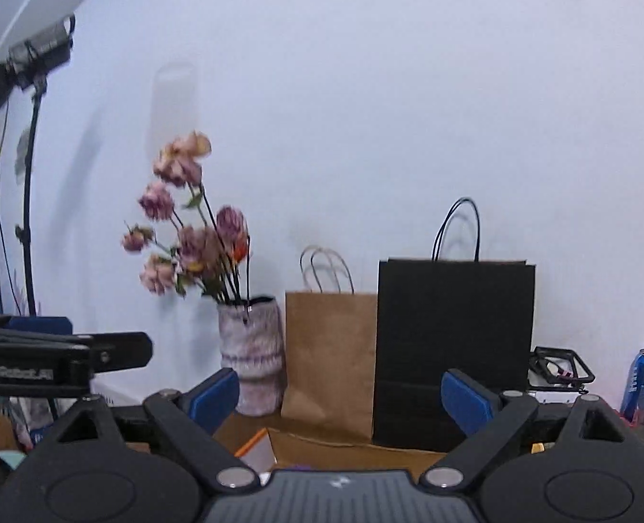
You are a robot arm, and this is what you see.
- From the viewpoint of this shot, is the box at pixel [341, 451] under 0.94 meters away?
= Yes
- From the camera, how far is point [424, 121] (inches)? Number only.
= 24.4
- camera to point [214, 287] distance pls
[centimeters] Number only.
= 69.4
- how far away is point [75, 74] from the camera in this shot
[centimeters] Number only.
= 118.6
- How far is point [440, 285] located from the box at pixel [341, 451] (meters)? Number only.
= 0.296
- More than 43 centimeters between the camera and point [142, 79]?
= Yes
